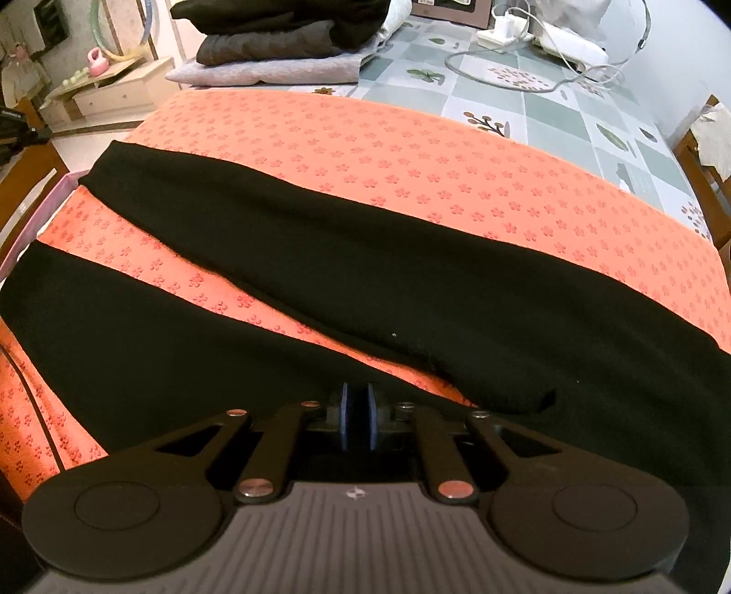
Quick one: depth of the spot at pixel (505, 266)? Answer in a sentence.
Seen from the camera, the spot at pixel (505, 266) lies at a depth of 0.213 m.
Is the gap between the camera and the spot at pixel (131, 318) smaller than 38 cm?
Yes
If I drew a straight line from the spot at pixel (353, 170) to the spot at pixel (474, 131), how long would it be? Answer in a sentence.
The actual distance between the spot at pixel (353, 170) and the spot at pixel (474, 131) is close to 0.146 m.
